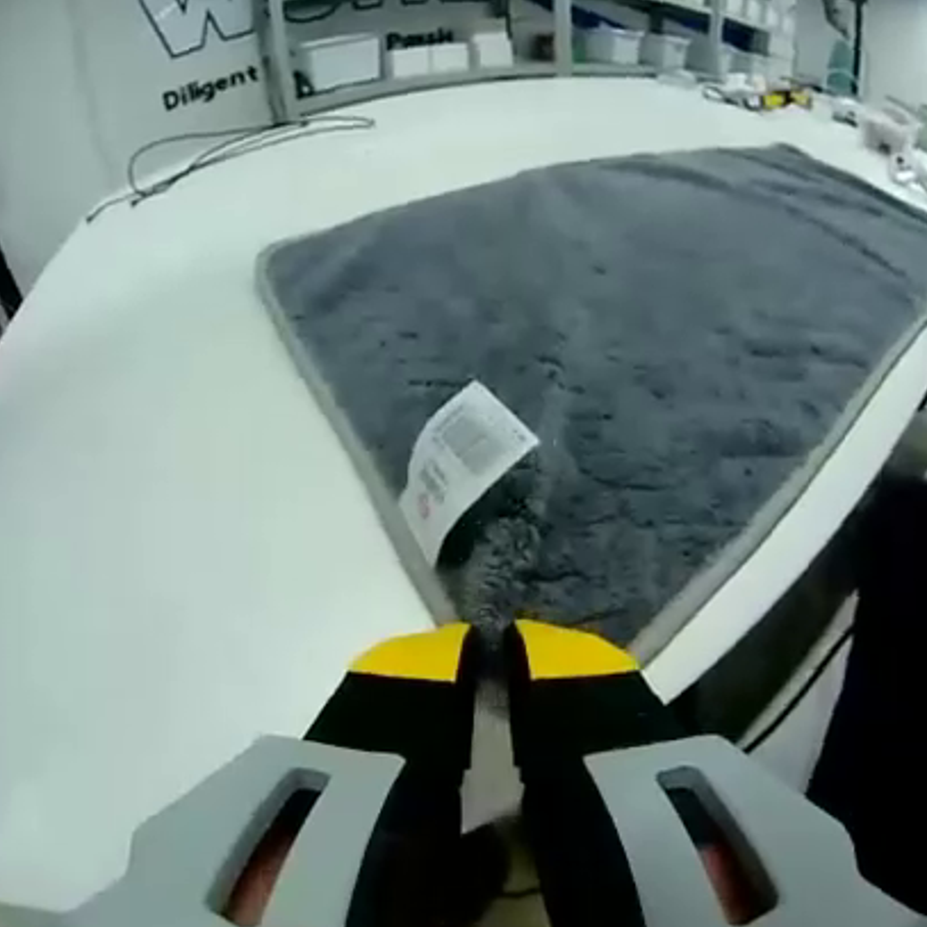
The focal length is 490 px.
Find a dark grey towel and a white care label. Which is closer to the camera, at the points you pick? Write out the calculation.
Dark grey towel: pixel (691, 317), depth ≈ 22.5 cm
White care label: pixel (472, 438), depth ≈ 14.2 cm
Comparison: 14.2 < 22.5
Closer to the camera: white care label
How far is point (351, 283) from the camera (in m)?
0.268
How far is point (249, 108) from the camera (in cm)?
197.1
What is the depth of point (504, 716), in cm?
11.1
